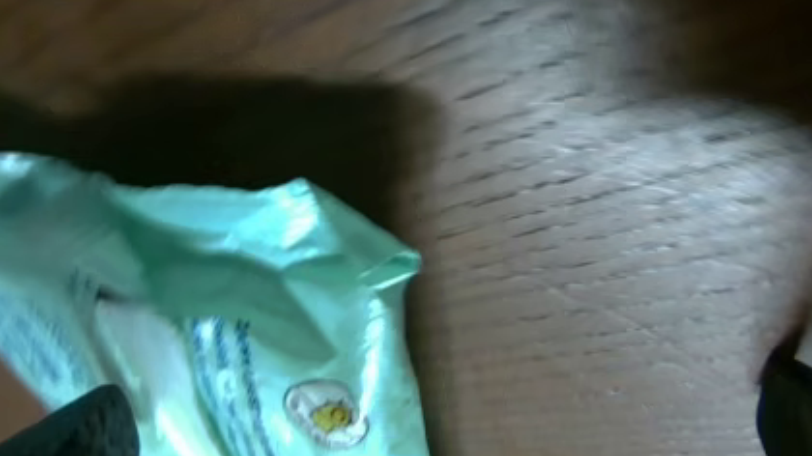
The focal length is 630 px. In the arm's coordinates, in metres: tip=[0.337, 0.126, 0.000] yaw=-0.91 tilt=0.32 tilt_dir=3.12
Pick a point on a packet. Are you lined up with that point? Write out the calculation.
Packet: at (209, 333)
Where the gripper would land: (453, 346)
Gap right in the picture ≈ -0.034 m
Gap up in the picture ≈ 0.011 m
Picture right, in the arm's axes = (cos(yaw), sin(yaw)) = (cos(-0.91), sin(-0.91)) = (0.614, -0.790)
Picture up, in the arm's axes = (-sin(yaw), cos(yaw)) = (0.790, 0.614)
Move = gap right × picture right + gap up × picture up = -0.034 × (0.614, -0.790) + 0.011 × (0.790, 0.614) = (-0.012, 0.034) m
New position = tip + move = (0.337, 0.126) + (-0.012, 0.034) = (0.325, 0.160) m
Length of the move = √((-0.012)² + 0.034²) = 0.036 m
Lined up (within 0.02 m)? 0.036 ≥ 0.02, so no
